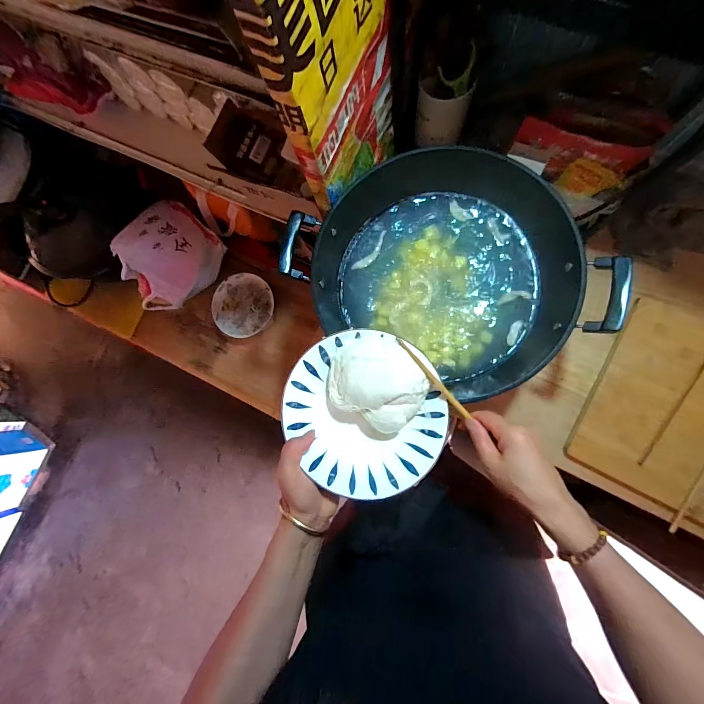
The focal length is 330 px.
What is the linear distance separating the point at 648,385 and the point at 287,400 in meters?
0.64

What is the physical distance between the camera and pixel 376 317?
56.7cm

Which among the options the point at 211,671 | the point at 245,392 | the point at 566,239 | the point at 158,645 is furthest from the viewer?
the point at 158,645

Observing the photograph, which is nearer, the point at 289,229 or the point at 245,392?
the point at 289,229

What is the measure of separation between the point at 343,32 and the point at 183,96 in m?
0.42

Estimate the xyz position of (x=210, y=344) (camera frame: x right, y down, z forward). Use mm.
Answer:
(-424, -24, 999)

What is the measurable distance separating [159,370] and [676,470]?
1.81 meters

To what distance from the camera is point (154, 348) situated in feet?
3.44

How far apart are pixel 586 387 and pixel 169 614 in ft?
6.35

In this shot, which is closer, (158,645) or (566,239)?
(566,239)

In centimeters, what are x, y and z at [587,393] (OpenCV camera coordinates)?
(43.8, 7.7, 61.9)

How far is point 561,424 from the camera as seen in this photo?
0.62m

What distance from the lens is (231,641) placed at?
319 millimetres

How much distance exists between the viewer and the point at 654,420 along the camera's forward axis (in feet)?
1.93

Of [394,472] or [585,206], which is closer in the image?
[394,472]

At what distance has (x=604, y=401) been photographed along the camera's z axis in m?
0.60

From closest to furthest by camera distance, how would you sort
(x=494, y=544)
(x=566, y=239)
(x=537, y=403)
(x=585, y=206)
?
(x=494, y=544)
(x=566, y=239)
(x=585, y=206)
(x=537, y=403)

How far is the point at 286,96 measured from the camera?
1.049 ft

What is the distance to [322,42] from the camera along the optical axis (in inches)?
12.76

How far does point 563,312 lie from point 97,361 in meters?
2.09

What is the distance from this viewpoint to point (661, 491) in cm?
57.2

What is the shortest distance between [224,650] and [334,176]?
56.3cm

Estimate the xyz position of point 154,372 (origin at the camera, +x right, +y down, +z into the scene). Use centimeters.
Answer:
(-95.4, 10.0, 161.1)
